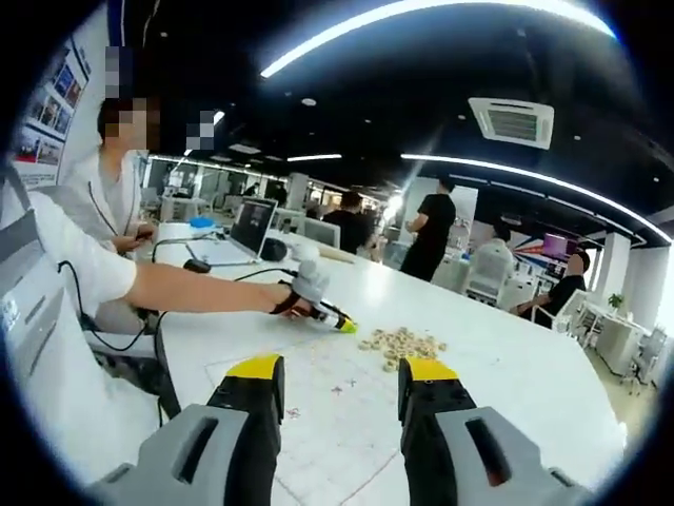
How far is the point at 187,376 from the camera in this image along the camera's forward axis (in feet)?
0.786

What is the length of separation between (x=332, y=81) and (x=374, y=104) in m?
0.685

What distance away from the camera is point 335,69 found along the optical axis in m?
1.848

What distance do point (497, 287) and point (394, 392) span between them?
2.450 metres

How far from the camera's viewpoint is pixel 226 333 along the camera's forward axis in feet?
1.261

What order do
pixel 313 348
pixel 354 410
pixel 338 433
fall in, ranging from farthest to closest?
pixel 313 348
pixel 354 410
pixel 338 433

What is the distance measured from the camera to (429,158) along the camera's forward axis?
3907 mm

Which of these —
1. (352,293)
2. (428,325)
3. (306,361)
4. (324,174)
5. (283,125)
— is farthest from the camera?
(324,174)

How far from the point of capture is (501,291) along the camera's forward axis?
6.683ft

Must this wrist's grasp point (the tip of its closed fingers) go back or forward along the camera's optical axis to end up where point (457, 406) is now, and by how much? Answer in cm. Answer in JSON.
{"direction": "back", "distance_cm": 6.8}

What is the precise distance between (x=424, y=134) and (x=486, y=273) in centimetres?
227.5

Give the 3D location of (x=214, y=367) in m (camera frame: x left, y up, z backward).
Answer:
(0.204, -0.181, -0.284)

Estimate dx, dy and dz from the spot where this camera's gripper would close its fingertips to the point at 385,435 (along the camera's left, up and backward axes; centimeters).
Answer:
(-5.1, -19.2, -9.8)

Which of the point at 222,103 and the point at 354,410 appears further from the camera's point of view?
the point at 222,103

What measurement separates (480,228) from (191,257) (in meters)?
5.513

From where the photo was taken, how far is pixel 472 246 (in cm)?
452.1

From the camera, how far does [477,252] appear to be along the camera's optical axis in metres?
2.285

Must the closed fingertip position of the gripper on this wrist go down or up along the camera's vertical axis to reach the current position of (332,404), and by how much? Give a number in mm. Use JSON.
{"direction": "down", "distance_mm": 166}

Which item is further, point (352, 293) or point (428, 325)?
point (352, 293)

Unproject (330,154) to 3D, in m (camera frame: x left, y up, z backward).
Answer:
(0.249, 2.358, -4.861)

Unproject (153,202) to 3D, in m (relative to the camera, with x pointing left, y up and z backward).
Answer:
(4.477, 1.243, -3.810)

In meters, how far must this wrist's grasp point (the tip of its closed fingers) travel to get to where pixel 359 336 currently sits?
0.394

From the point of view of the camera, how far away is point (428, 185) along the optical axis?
4.597 meters

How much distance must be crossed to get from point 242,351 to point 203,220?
1.300m

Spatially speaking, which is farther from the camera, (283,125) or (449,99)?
(283,125)

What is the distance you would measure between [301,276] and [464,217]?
4040 mm

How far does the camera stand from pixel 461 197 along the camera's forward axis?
3.737 metres
